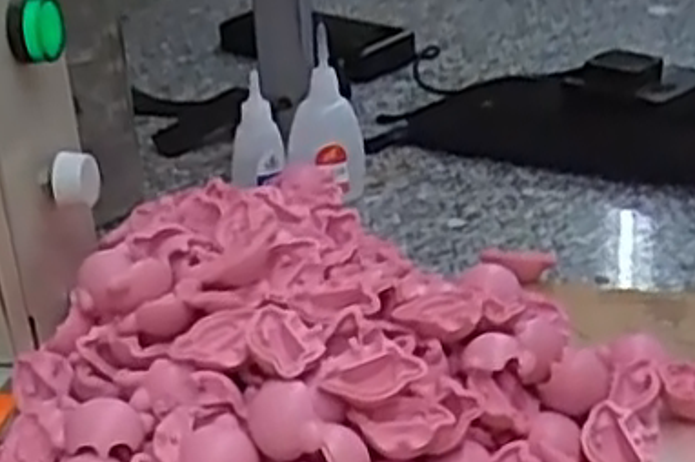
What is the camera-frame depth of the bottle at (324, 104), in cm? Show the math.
Opposite edges: (320, 24), (351, 201)
Physical size across the line of sight ≈ 10.4 cm
Size in the image = √((351 - 320)² + (201 - 24)²) = 180 px
Focal length ≈ 1120 px
Depth = focal length · physical size / size in the image = 1120 · 10.4 / 180 = 64.7 cm
